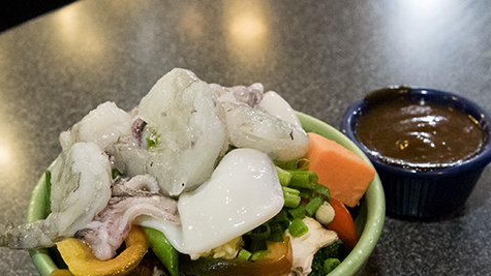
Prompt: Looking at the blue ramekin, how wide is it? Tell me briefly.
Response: About 3.1 in, judging by the image.

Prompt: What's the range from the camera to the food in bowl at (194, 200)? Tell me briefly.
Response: About 12.1 in.

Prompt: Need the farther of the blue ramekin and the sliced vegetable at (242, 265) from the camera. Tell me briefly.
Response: the blue ramekin

